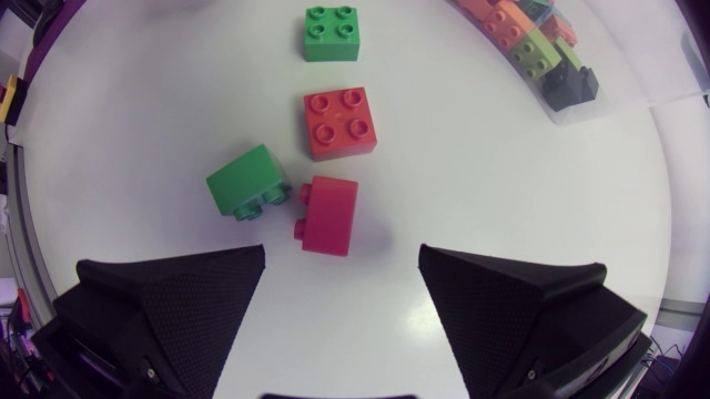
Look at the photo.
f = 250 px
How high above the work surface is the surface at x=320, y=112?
approx. 0.022 metres

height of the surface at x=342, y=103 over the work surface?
approx. 0.019 metres

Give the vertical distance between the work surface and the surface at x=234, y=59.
approx. 0.000 metres

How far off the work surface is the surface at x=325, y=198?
approx. 0.030 metres

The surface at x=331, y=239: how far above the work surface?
approx. 0.030 metres

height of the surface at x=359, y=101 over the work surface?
approx. 0.020 metres

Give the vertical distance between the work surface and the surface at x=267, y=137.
approx. 0.000 metres

